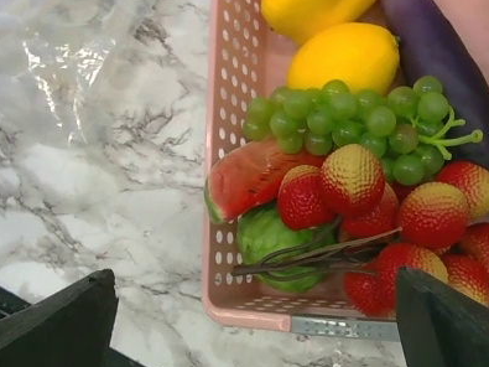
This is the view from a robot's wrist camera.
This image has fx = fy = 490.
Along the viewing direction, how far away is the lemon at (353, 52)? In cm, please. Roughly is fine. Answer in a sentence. In camera coordinates, the lemon at (353, 52) has a depth of 33 cm.
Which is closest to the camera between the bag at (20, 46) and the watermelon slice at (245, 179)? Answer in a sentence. Checking the bag at (20, 46) against the watermelon slice at (245, 179), the one with less depth is the watermelon slice.
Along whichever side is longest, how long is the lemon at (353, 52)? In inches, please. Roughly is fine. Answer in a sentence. End to end, the lemon at (353, 52) spans about 3 in.
